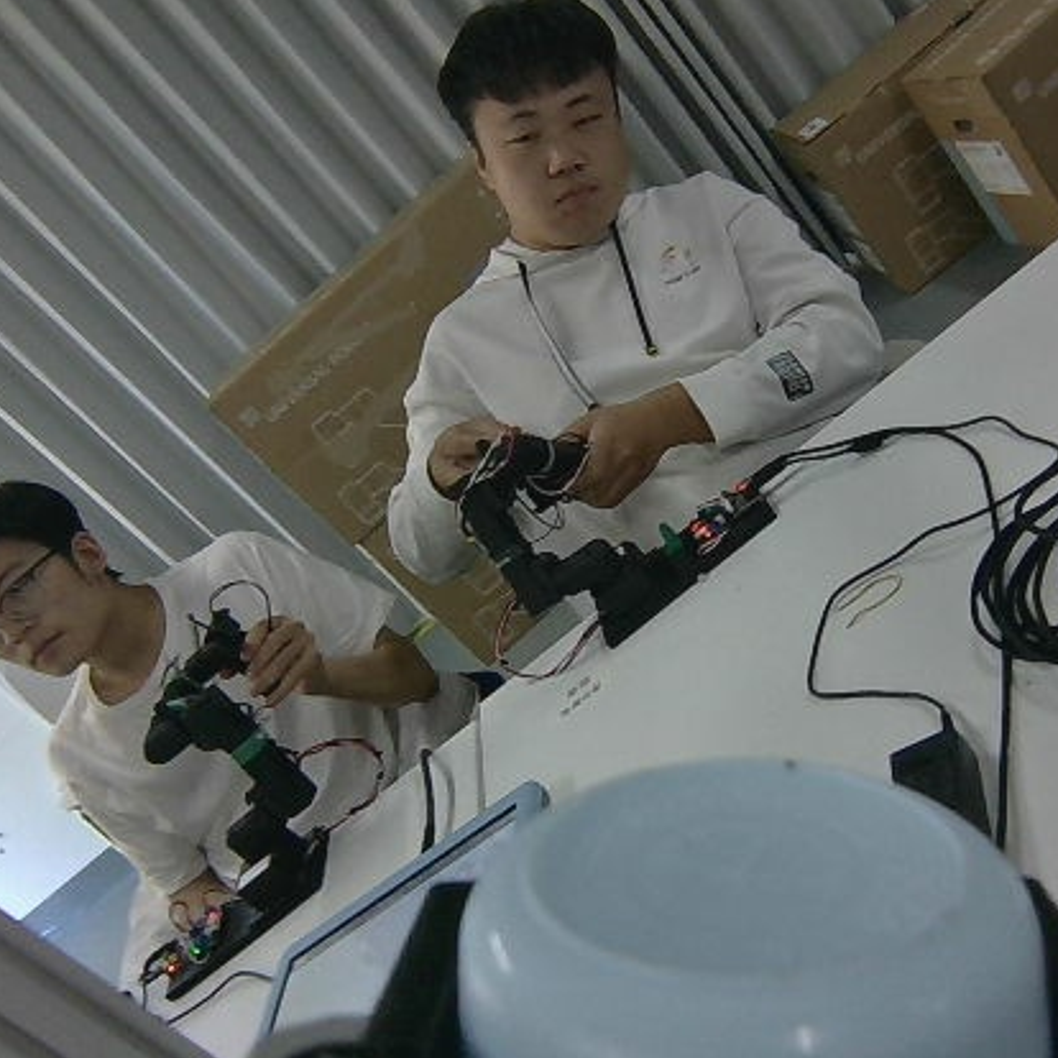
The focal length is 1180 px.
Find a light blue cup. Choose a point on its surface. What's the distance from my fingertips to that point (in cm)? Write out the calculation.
Where the fingertips would meet: pixel (733, 943), depth ≈ 16.0 cm
Light blue cup: pixel (709, 939), depth ≈ 11.5 cm
Forward = object depth − fingertip depth = 11.5 − 16.0 = -4.5 cm
Right of the fingertips ≈ -0.5 cm
Down from the fingertips ≈ -1.7 cm
Distance = √(forward² + right² + down²) = √((-4.5)² + (-0.5)² + (-1.7)²) = 4.8 cm
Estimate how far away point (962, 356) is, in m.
1.062
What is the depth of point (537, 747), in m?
1.049
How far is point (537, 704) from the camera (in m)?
1.110
